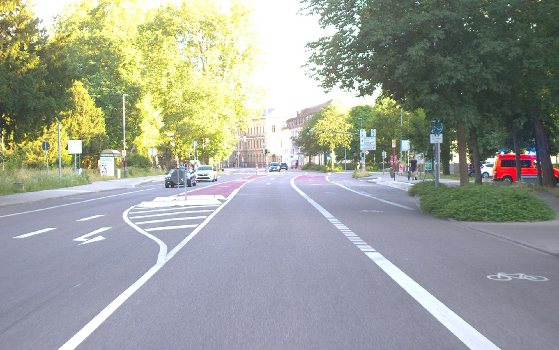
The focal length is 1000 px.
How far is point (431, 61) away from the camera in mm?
30035

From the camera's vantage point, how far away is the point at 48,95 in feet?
140

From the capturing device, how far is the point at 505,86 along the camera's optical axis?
96.3 ft

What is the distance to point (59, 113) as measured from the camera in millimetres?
46318

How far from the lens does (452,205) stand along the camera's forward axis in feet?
90.5

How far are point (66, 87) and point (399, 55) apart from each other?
2220 cm

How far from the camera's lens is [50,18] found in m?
46.4

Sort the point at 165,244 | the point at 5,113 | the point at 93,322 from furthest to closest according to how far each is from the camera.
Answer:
the point at 5,113 → the point at 165,244 → the point at 93,322

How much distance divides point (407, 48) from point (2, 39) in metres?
22.9

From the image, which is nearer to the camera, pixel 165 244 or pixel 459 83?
pixel 165 244

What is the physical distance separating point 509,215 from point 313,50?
951 centimetres

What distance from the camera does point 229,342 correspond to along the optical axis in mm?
8319

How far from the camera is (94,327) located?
9048 millimetres

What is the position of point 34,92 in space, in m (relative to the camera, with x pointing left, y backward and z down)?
(10.33, -42.36, -3.33)

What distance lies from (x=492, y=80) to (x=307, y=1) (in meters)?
7.29

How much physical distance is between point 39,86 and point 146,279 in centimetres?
3156

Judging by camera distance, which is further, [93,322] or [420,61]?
[420,61]

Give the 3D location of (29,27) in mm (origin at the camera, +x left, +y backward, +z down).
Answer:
(11390, -45825, -6570)

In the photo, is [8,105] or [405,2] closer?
[405,2]

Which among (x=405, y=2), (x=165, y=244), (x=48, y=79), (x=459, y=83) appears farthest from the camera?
(x=48, y=79)

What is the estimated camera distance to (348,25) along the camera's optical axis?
98.8 feet

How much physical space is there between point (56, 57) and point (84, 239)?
26.8 m

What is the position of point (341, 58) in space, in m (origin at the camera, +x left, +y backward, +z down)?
(-1.94, -30.34, -3.41)
